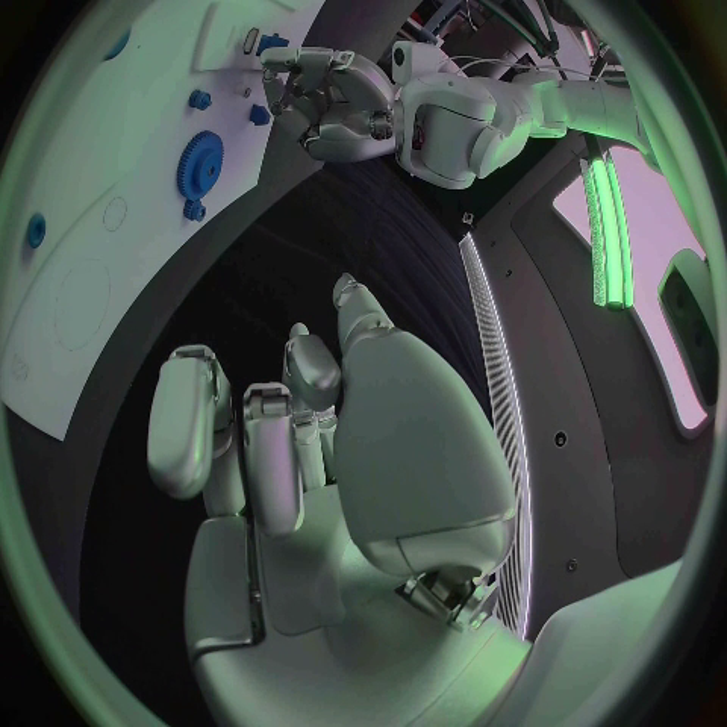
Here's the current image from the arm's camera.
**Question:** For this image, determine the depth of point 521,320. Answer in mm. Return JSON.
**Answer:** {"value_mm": 1454}

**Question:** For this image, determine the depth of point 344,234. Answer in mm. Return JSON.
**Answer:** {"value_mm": 1009}

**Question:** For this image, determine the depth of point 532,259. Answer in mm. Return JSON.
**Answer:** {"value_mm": 1500}

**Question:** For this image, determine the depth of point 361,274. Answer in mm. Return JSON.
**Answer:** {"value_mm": 969}

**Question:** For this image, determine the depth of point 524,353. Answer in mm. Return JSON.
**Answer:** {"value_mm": 1339}

